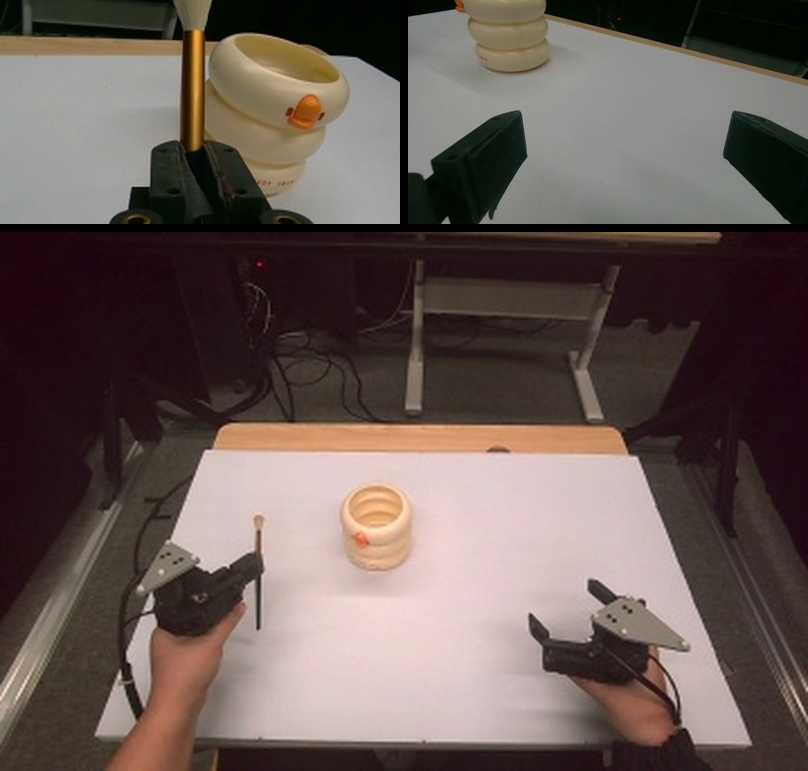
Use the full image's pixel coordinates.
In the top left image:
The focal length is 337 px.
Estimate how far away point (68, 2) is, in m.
1.57
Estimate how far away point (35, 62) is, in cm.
35.6
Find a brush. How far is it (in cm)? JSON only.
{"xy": [191, 86], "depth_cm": 10.6}
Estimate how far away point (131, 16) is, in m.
1.74
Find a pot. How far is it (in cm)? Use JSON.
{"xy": [274, 108], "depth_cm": 21.2}
